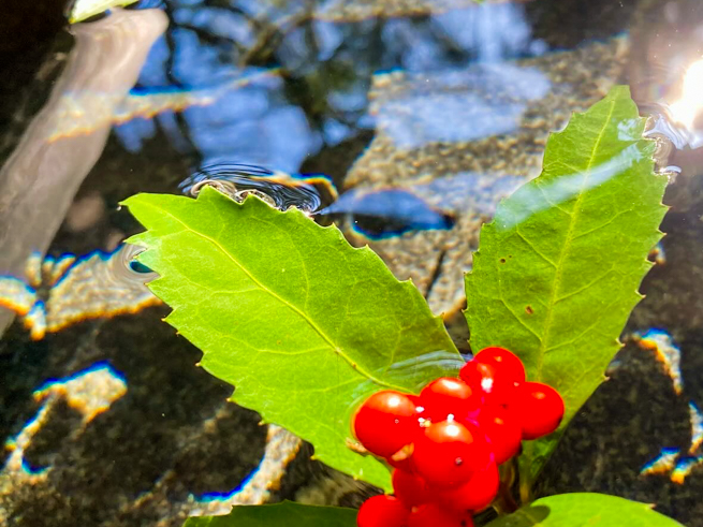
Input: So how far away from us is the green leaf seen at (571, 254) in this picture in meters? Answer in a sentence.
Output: From where the picture was taken, the green leaf seen at (571, 254) is about 0.153 m away.
